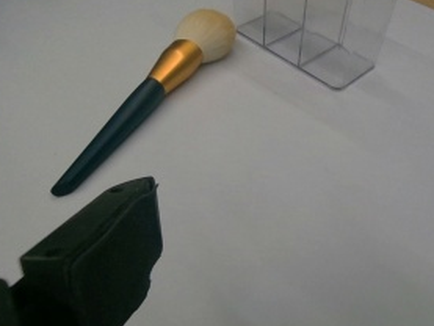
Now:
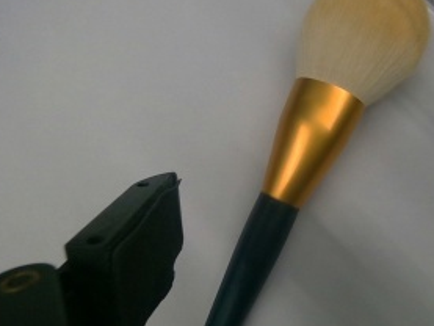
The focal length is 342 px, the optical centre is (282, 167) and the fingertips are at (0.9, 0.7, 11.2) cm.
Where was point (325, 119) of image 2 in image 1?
[188, 50]
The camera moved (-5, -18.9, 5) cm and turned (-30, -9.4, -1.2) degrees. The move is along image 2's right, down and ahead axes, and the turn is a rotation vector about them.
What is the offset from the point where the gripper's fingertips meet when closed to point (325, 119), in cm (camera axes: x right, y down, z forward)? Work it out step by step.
Match in image 1: (188, 50)
Lens distortion: small
With the camera's turn undone = (188, 50) rotated by (30, 9.4, 1.2) degrees = (227, -215)
Parallax in y = -215 - 119 = -334 px
Pixels from centre = -215 - 167 = -382 px
Depth = (focal length × move down - pixels from centre × move ahead) / parallax = (342 × (-18.9) - (-382) × 5) / (-334) = (-6463.8 - (-1910)) / (-334) = -4553.8 / (-334) = 13.6 cm
Right of the camera = (x - centre x) × depth / focal length = (325 - 282) × 13.6 / 342 = 1.7 cm
Down from the camera = (y - centre y) × depth / focal length = (119 - 167) × 13.6 / 342 = -1.9 cm
From the fingertips = (right, down, depth) - fingertips = (1.7, -1.9, 13.6) - (0.9, 0.7, 11.2) = (0.8, -2.6, 2.4) cm
Would the fingertips close on that exact spot? no
